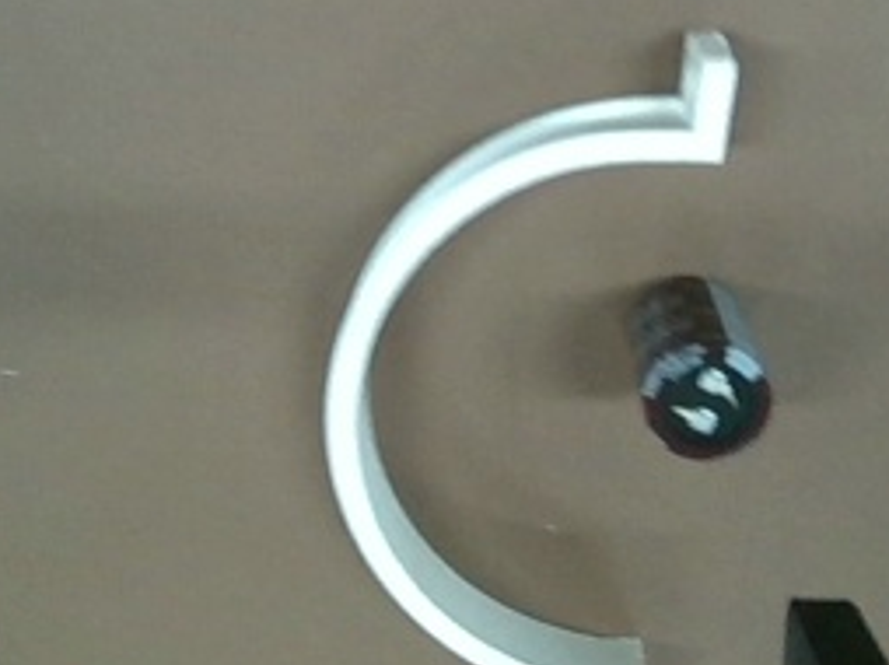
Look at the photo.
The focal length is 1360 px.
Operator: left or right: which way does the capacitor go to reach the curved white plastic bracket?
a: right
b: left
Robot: b
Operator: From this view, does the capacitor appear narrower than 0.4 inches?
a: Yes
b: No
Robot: b
